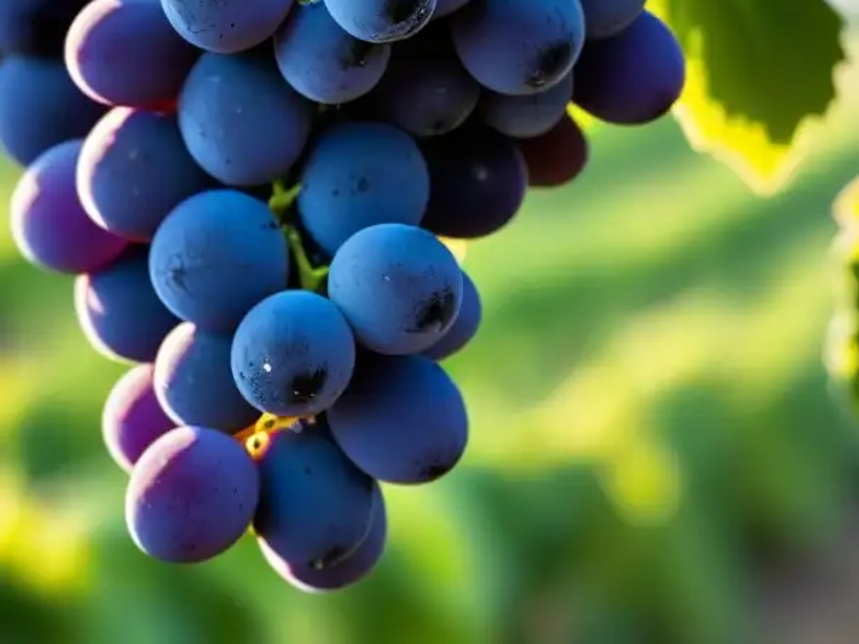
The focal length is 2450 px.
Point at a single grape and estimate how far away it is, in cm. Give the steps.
Location: (218, 258)
Edges: (163, 301), (274, 215)
Size in pixels = √((274 − 163)² + (301 − 215)²) = 140 px
Actual size ≈ 1.7 cm
Depth = focal length × actual size ÷ size in pixels = 2450 × 1.7 ÷ 140 = 29.8 cm
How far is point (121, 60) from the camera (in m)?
0.29
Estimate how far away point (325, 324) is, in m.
0.28
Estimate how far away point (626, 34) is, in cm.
31.6
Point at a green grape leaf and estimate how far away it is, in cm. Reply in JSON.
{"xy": [751, 13], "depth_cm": 38.3}
